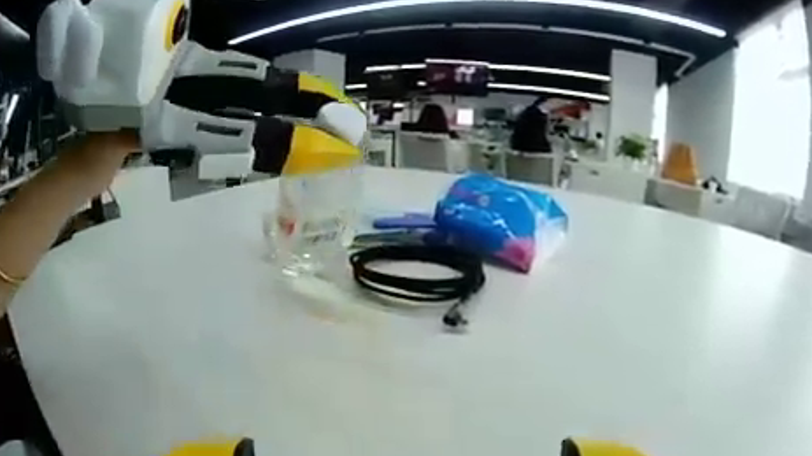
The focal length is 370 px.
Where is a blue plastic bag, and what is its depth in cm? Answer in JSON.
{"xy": [512, 223], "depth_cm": 39.7}
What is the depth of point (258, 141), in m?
0.188
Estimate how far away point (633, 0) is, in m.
2.742
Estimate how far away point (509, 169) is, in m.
2.893
